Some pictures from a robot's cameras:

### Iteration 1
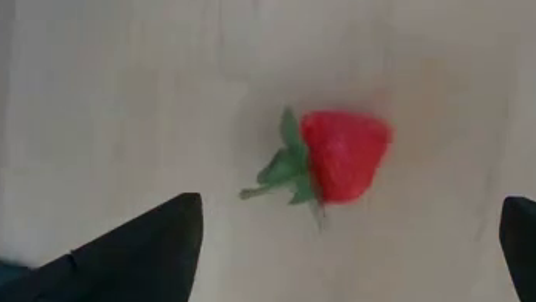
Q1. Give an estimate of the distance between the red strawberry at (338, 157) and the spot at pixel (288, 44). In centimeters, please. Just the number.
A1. 4.5

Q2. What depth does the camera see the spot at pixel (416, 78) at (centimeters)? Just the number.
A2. 17.0

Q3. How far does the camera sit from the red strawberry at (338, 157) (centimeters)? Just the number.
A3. 16.4

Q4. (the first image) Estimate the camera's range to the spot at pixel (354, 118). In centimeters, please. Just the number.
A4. 17.2


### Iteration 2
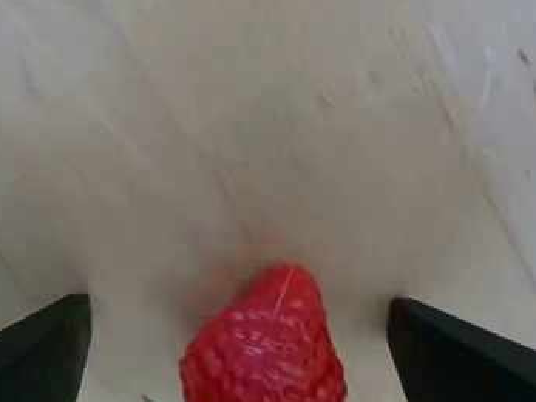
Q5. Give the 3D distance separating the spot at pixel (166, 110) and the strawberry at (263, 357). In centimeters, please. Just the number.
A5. 4.8


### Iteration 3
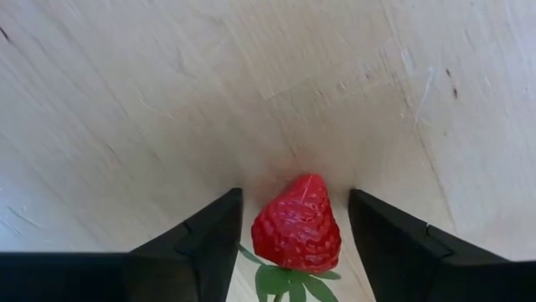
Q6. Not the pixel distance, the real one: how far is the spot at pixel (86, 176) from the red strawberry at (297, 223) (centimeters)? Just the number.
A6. 7.9

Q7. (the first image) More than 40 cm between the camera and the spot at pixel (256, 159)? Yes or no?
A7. No

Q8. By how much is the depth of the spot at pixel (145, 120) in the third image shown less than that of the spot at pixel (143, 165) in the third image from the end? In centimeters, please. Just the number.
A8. 10.3

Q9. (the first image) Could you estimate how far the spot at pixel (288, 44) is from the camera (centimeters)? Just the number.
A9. 17.6

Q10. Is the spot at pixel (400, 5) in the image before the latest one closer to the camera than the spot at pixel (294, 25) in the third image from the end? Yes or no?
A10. Yes

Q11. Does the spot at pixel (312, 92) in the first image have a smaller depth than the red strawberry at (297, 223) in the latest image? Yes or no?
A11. No

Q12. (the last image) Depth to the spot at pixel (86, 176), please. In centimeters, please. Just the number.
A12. 9.9

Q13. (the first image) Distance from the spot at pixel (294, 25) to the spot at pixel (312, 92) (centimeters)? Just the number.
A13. 2.5

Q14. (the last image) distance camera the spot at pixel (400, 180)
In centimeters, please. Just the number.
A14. 10.0

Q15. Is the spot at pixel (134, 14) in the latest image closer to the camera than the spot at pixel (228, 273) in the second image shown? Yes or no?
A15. Yes

